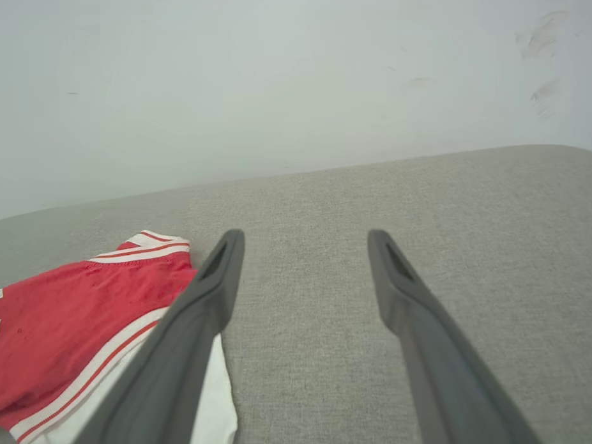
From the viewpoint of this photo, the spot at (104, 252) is 384 millimetres away.
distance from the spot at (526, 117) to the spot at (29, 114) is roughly 973 millimetres
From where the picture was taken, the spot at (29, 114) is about 632 millimetres away.
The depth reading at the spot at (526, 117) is 541 millimetres.
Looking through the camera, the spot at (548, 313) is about 216 millimetres away.
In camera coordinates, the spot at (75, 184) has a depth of 724 millimetres.
